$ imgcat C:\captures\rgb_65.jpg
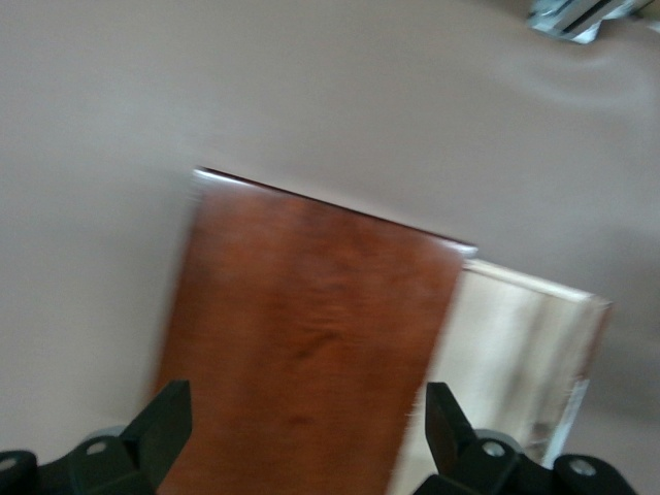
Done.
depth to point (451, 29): 54.4 centimeters
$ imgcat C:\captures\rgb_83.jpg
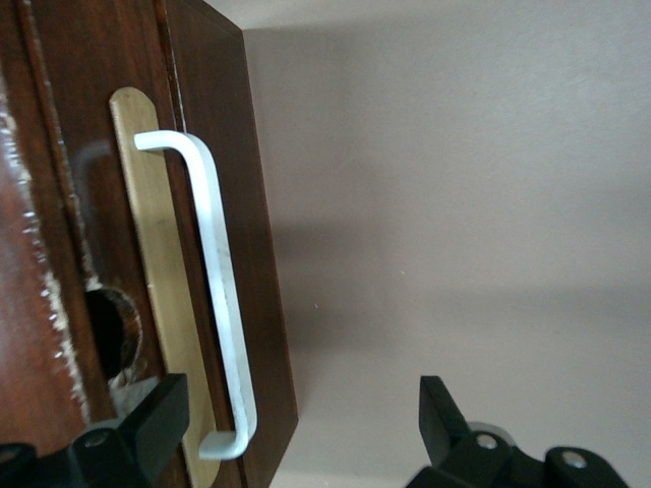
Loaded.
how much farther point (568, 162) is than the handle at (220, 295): 9.9 centimeters
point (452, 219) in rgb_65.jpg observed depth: 57.1 centimeters
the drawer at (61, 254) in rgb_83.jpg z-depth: 13.7 centimeters
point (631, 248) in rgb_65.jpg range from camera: 57.1 centimeters
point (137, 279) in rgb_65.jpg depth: 59.0 centimeters
